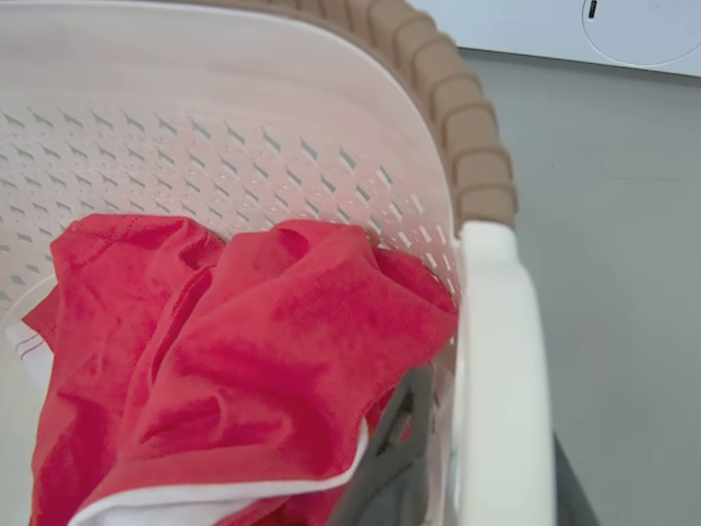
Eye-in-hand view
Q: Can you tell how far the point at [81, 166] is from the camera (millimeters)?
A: 215 millimeters
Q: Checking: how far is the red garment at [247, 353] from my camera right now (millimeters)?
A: 133 millimeters
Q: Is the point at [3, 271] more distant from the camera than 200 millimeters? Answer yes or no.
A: Yes
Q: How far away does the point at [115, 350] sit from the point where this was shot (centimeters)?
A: 20 centimeters
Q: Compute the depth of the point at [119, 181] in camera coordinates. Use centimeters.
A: 21 centimeters
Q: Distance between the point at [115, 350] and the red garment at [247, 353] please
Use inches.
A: 3 inches
